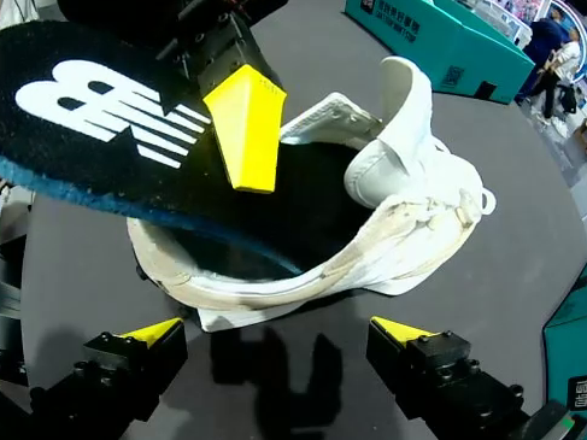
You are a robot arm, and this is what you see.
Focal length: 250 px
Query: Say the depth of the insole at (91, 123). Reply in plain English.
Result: 40 millimeters from the camera.
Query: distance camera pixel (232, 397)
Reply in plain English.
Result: It's roughly 155 millimeters from the lens.
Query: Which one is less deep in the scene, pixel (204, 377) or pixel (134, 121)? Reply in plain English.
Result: Pixel (134, 121) sits closer.
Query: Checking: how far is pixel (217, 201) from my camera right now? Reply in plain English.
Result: It's about 72 millimeters away.
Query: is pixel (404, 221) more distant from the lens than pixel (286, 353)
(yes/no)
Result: no
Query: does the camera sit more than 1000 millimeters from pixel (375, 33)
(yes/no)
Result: no
